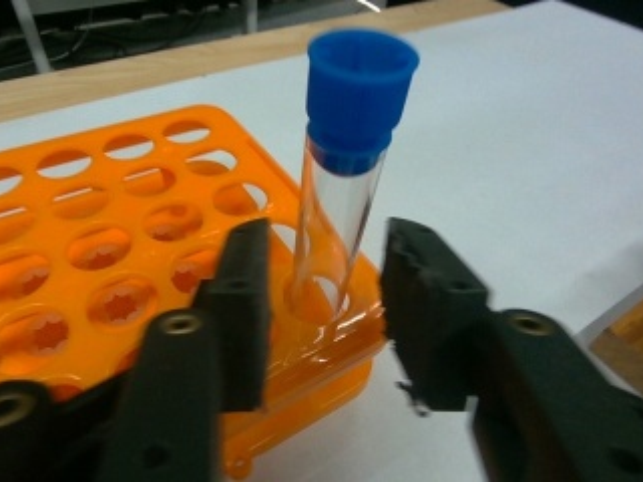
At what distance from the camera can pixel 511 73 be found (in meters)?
0.345

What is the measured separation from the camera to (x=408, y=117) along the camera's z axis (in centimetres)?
28.3

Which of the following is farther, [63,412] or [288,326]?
[288,326]

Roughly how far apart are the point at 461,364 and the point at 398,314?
0.017 meters

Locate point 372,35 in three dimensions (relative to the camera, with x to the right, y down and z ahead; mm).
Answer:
(8, -32, 68)

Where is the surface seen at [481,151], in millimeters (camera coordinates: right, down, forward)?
(93, -53, 264)

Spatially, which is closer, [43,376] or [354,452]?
[43,376]

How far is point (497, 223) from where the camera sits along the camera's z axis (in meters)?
0.220

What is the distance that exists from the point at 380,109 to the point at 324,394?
0.087 meters

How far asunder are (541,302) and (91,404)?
0.581 feet

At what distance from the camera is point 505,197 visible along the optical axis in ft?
0.770

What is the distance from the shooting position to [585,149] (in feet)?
0.905

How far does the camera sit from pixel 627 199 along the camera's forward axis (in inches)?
9.62

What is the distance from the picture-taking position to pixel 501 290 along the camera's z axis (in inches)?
7.50

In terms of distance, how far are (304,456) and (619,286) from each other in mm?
157

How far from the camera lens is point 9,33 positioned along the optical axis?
1663 mm

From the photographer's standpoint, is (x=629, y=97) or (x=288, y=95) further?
(x=629, y=97)

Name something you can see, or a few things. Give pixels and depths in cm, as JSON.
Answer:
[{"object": "orange rack", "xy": [43, 272], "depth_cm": 11.4}, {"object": "blue cap", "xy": [358, 91], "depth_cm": 6.2}]
